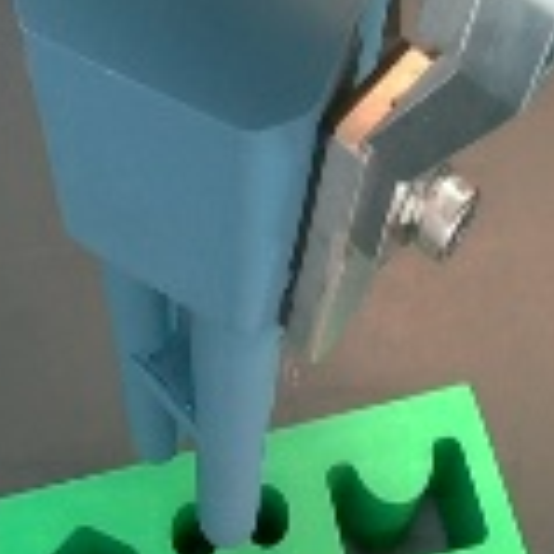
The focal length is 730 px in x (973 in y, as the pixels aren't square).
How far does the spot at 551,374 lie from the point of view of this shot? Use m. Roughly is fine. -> approximately 0.42 m
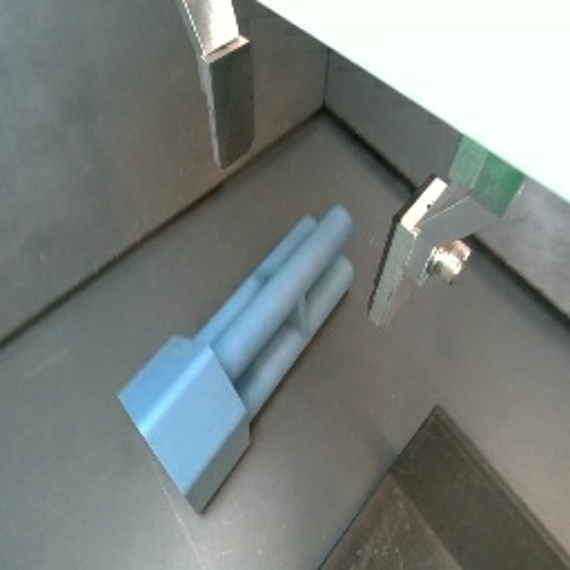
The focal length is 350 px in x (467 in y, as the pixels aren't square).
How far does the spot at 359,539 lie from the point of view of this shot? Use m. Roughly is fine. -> approximately 0.18 m
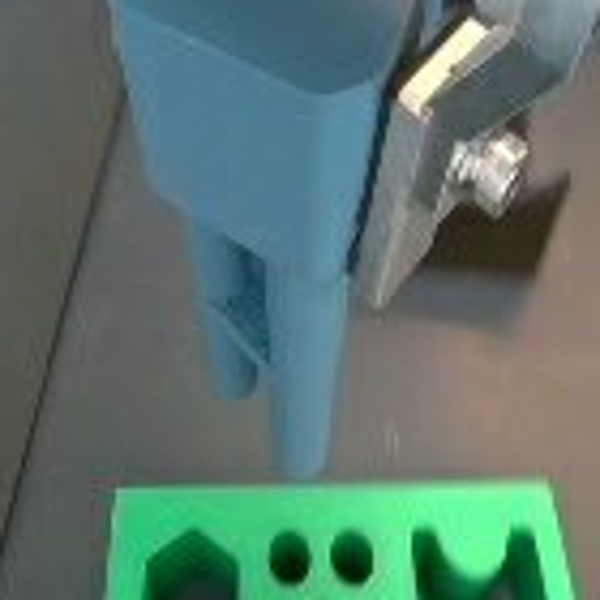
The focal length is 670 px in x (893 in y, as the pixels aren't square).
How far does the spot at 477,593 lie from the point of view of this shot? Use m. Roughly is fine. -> approximately 0.37 m
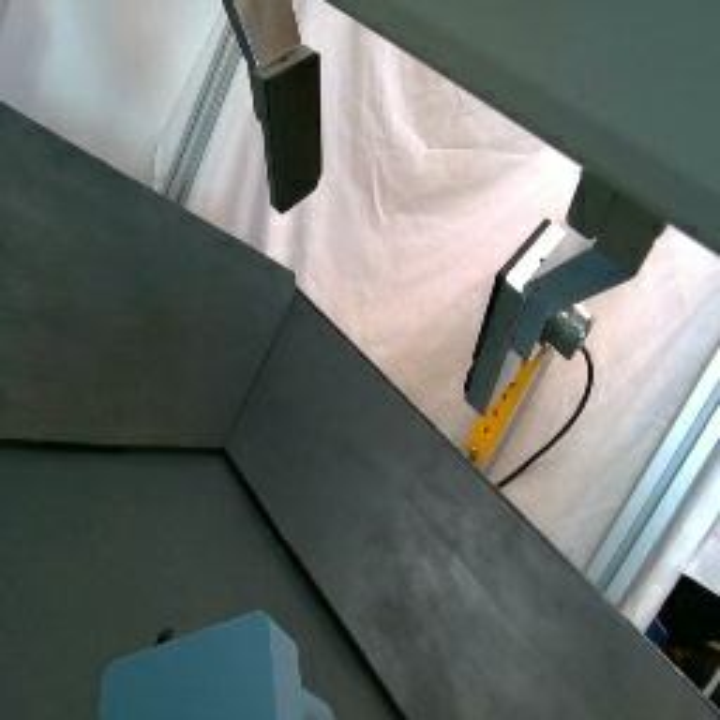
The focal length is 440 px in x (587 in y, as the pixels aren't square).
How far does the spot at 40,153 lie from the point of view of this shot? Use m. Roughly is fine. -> approximately 0.37 m
